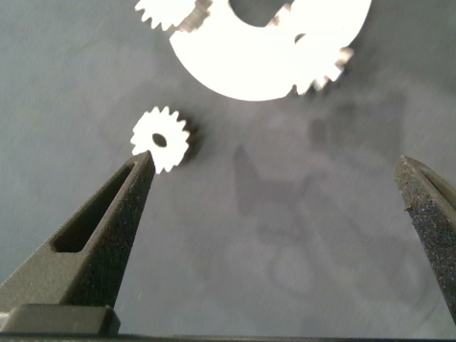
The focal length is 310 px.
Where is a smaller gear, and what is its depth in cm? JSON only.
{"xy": [160, 137], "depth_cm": 22.4}
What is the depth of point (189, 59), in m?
0.219
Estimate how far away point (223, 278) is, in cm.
25.3
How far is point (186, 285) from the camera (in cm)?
26.2
